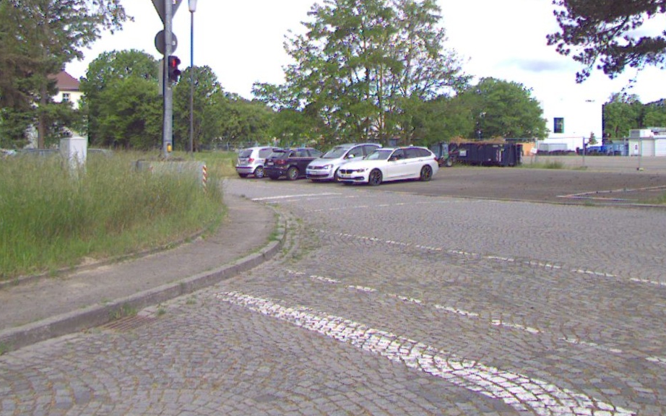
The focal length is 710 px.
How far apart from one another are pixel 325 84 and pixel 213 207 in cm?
2642

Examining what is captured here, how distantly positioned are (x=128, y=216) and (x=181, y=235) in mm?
864

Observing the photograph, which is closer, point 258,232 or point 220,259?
point 220,259

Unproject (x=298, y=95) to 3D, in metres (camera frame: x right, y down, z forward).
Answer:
(-1.90, -5.89, 38.71)

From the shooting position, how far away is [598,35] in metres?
25.9

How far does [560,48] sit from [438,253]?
60.0 ft

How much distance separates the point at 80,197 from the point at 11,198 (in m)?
1.15

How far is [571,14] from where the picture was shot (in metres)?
25.2

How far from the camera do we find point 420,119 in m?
43.4

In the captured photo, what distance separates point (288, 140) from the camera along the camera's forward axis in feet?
125

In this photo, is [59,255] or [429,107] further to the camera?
[429,107]

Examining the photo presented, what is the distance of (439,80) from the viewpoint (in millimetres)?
45251

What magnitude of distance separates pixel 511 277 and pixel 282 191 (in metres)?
13.8

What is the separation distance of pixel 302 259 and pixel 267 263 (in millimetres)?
473

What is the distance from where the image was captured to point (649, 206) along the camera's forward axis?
17182 mm

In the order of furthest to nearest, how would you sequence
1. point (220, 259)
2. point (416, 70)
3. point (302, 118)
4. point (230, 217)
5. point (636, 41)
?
point (416, 70) > point (302, 118) > point (636, 41) > point (230, 217) > point (220, 259)

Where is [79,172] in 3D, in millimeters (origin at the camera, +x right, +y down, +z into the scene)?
(-3878, -503, 10457)

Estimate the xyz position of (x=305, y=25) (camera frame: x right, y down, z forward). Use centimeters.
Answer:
(-167, -1043, 4197)

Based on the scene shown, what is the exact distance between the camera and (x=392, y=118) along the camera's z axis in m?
43.6

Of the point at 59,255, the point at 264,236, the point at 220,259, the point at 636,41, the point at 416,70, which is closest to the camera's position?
the point at 59,255

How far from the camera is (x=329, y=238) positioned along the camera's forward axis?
12.3 metres

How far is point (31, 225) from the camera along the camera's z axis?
813 centimetres

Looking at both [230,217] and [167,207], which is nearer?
[167,207]
